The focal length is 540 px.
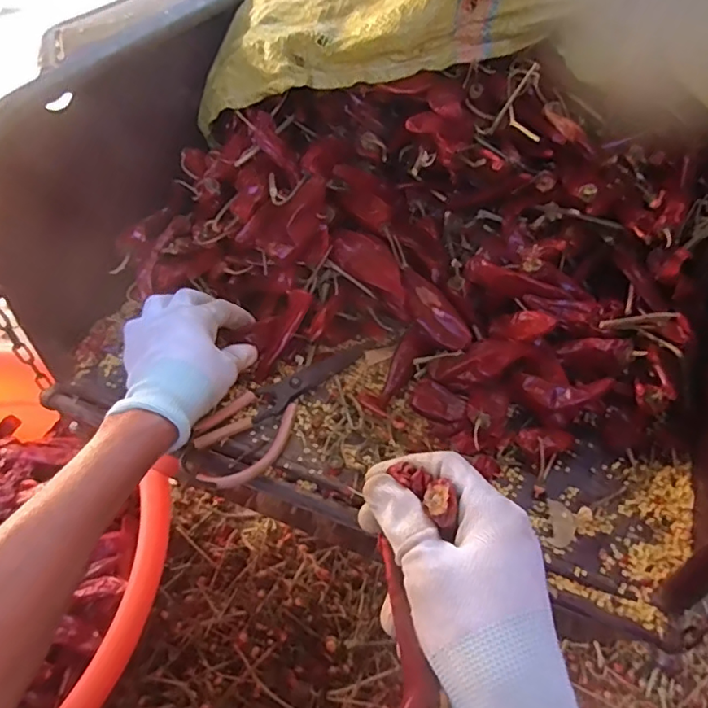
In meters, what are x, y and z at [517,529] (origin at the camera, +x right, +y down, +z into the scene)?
(0.075, 0.080, 0.249)

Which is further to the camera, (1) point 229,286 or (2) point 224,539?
(2) point 224,539

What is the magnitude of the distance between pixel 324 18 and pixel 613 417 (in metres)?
0.441

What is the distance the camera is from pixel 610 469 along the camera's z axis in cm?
42.3

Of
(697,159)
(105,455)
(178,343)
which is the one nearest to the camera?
(105,455)

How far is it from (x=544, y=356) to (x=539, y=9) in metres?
0.278

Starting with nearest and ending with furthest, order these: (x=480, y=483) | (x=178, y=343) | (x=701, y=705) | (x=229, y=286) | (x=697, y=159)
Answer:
(x=480, y=483), (x=178, y=343), (x=697, y=159), (x=229, y=286), (x=701, y=705)

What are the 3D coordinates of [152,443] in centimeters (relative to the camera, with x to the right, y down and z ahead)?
(-13.4, 6.0, 36.2)

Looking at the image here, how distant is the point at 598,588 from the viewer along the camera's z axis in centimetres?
36.5

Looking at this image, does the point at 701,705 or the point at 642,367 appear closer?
the point at 642,367

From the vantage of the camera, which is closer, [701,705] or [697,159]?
[697,159]

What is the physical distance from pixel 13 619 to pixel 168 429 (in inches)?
5.30

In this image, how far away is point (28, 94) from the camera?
385 mm

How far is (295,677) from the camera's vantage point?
67.1 centimetres

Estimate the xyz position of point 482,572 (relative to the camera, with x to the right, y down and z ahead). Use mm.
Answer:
(56, 95, 236)

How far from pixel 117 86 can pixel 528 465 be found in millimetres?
463

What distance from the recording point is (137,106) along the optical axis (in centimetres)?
49.2

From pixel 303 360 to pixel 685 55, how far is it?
407 mm

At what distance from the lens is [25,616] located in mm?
288

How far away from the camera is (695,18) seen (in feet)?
1.427

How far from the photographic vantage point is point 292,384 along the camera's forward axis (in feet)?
1.539

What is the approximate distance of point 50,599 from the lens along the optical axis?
0.300 m

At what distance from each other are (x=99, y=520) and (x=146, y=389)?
0.096 m
